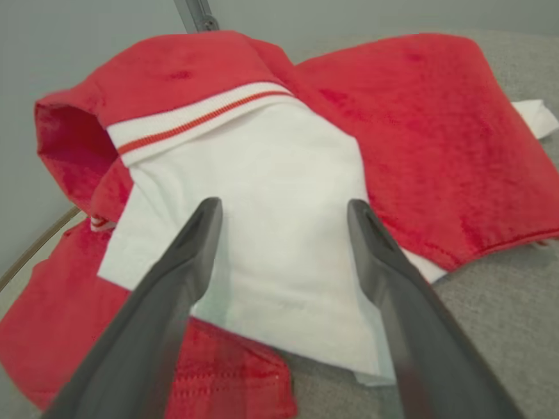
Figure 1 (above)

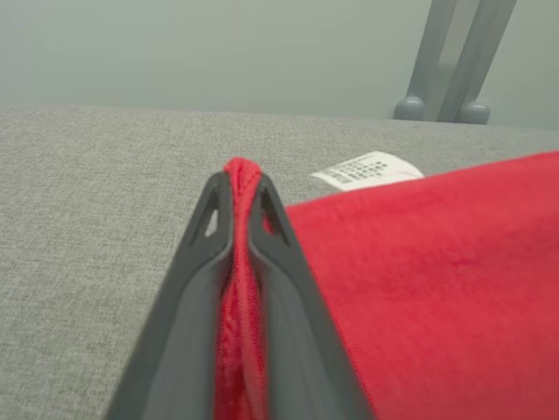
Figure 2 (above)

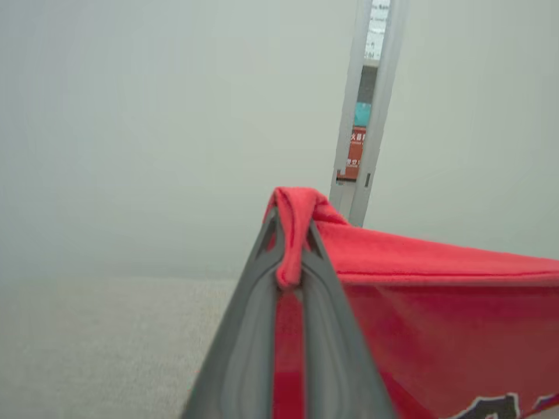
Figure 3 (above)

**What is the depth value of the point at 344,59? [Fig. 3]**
Around 23 inches.

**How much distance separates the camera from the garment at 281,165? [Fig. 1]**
Roughly 5 inches.

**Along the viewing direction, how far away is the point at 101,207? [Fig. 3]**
24 inches, roughly.

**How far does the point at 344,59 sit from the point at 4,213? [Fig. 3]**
Best guess: 32 inches.

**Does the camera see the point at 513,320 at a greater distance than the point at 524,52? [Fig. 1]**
No.

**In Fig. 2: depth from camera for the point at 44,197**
About 8 inches from the camera.

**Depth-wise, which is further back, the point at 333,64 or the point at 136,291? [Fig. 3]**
It's the point at 333,64.

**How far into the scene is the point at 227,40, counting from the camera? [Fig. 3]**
Roughly 21 inches.

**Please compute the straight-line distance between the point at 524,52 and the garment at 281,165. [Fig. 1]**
9 inches or so.

